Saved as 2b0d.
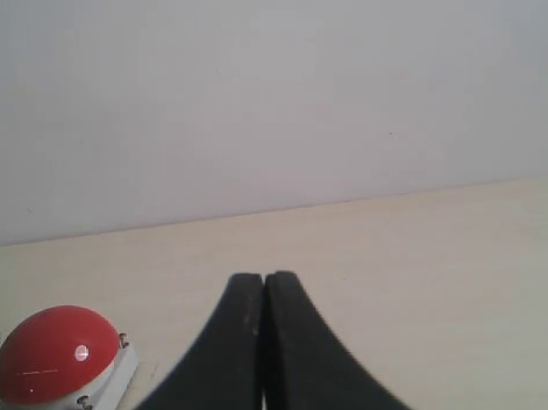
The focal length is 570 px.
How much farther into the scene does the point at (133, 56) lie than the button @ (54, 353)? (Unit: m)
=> 0.189 meters
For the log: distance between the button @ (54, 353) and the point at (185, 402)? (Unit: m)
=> 0.373 meters
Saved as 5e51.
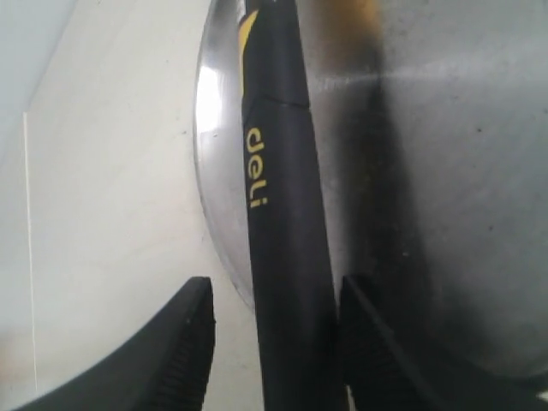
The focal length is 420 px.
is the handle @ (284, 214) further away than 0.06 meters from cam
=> yes
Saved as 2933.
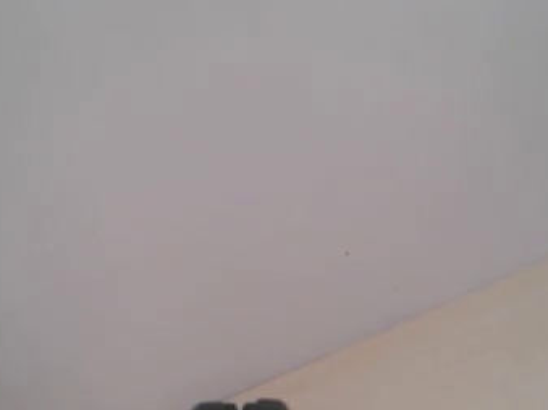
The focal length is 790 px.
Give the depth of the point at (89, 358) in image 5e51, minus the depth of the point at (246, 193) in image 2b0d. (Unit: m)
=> -0.313 meters
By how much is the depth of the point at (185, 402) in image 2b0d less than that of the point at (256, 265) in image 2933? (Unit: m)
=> 0.573 meters
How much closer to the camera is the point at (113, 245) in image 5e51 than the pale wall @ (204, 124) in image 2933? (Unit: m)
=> 0.259 meters
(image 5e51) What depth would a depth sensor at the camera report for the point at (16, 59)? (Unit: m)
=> 0.546 meters
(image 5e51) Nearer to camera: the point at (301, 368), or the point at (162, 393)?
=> the point at (162, 393)
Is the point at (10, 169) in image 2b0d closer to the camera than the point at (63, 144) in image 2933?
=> no
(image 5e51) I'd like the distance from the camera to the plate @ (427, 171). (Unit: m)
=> 0.129 meters
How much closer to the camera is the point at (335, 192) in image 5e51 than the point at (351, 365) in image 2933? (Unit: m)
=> 0.504 meters
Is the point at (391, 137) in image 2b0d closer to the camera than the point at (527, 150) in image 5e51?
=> no
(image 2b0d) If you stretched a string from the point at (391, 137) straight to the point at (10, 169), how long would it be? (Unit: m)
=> 0.446 meters
